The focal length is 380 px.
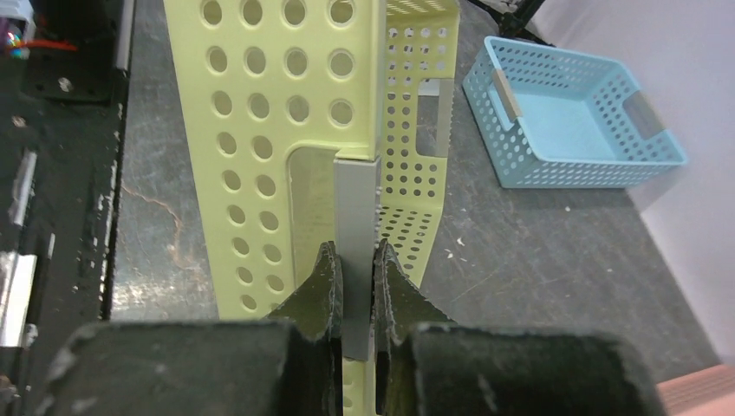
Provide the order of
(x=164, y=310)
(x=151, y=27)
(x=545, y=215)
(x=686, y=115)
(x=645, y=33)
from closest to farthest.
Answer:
1. (x=164, y=310)
2. (x=151, y=27)
3. (x=545, y=215)
4. (x=686, y=115)
5. (x=645, y=33)

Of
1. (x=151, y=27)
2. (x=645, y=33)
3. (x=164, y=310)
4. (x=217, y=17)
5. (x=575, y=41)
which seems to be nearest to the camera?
(x=217, y=17)

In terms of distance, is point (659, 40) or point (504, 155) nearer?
point (504, 155)

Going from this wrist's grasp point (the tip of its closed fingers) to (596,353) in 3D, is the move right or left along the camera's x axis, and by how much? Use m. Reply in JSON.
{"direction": "right", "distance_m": 0.022}

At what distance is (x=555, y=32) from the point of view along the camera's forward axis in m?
0.756

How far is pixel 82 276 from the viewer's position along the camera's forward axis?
30.2 centimetres

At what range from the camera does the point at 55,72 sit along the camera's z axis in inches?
14.33

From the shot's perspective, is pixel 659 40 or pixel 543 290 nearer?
pixel 543 290

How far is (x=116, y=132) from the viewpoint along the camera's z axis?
365 mm

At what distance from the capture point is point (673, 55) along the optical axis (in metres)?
0.567

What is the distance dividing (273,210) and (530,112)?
57.7 cm

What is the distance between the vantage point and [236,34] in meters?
0.122

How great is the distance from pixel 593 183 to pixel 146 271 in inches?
22.62

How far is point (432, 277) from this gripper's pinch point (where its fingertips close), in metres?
0.277

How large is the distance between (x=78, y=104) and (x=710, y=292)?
82.1 centimetres

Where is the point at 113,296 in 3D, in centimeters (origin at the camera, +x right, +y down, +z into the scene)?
(-20.5, 7.1, 30.2)

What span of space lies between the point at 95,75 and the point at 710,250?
803 millimetres

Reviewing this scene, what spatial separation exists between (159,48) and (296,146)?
0.403 meters

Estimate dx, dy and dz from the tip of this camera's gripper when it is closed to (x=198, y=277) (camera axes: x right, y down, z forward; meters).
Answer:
(-0.147, 0.044, 0.181)

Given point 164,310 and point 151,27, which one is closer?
point 164,310

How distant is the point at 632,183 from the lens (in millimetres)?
580

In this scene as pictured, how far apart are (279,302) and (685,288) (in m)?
0.634

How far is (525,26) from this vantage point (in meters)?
0.740

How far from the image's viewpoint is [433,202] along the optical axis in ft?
1.324

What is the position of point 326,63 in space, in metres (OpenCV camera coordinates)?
(-0.012, -0.045, 0.116)

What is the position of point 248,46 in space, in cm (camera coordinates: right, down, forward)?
(-3.9, -5.3, 12.2)

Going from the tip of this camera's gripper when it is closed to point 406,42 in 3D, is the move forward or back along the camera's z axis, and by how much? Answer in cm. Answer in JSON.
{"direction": "forward", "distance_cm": 18.2}
